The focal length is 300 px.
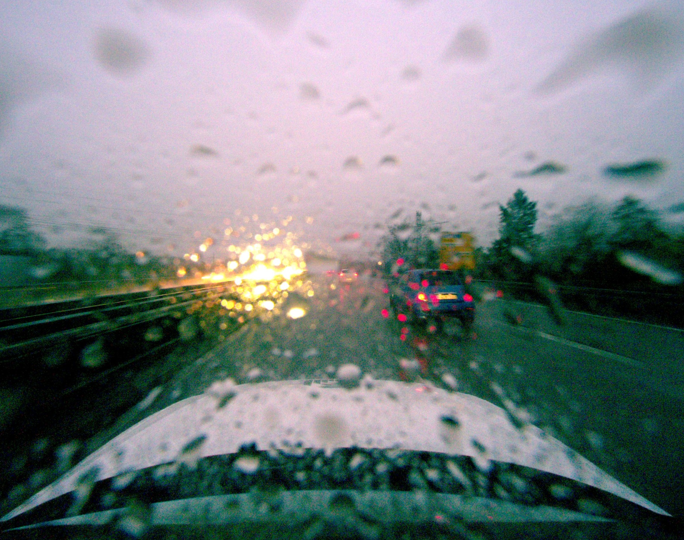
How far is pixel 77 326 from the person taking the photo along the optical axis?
3726 millimetres

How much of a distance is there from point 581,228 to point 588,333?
11453mm

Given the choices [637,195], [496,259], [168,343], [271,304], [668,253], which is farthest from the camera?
[637,195]

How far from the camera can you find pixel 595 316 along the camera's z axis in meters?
9.39

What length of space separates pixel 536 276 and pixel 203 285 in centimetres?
1804

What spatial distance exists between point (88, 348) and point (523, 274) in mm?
27947

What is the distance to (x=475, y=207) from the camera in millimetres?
26057

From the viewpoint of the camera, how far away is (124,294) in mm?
6269

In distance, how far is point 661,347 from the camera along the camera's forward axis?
232 inches

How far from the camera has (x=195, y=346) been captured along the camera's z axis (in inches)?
236

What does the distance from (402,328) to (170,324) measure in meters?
5.13

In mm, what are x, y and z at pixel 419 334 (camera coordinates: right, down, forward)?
(1680, 1404, 6808)

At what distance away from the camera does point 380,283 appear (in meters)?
54.7

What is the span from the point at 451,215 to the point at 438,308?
20143 millimetres

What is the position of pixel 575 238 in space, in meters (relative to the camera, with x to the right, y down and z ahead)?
(12.71, -1.72, 17.30)

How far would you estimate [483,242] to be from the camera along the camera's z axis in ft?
86.2

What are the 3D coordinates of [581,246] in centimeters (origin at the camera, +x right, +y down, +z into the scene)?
(1218, -118, 1619)

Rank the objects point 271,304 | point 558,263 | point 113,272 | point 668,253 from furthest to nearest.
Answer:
point 113,272 → point 668,253 → point 558,263 → point 271,304

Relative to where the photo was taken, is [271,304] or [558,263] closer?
[271,304]

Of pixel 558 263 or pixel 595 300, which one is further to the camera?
pixel 558 263

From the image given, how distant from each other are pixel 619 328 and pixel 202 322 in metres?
10.5

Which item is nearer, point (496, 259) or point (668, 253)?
point (668, 253)

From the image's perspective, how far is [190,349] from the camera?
18.6ft
